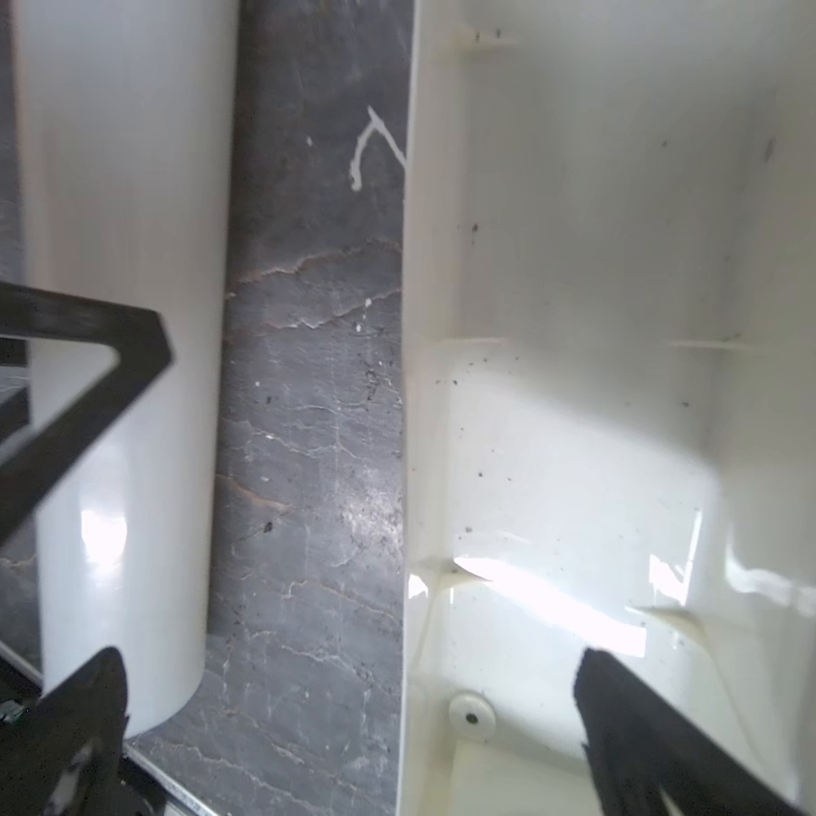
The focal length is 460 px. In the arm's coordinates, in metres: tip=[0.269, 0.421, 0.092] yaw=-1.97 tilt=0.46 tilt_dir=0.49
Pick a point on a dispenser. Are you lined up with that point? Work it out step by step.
Dispenser: at (614, 424)
Going straight down, the gripper lands at: (449, 513)
Offset right in the image ≈ 0.052 m
Offset up in the image ≈ 0.037 m
Image right, in the arm's axes = (cos(yaw), sin(yaw)) = (cos(-1.97), sin(-1.97)) = (-0.389, -0.921)
Image up, in the arm's axes = (-sin(yaw), cos(yaw)) = (0.921, -0.389)
Move = offset right × image right + offset up × image up = 0.052 × (-0.389, -0.921) + 0.037 × (0.921, -0.389) = (0.014, -0.062) m
New position = tip + move = (0.269, 0.421) + (0.014, -0.062) = (0.283, 0.359) m
Distance to move = √(0.014² + (-0.062)²) = 0.064 m
Lined up (within 0.02 m)? 0.064 ≥ 0.02, so no
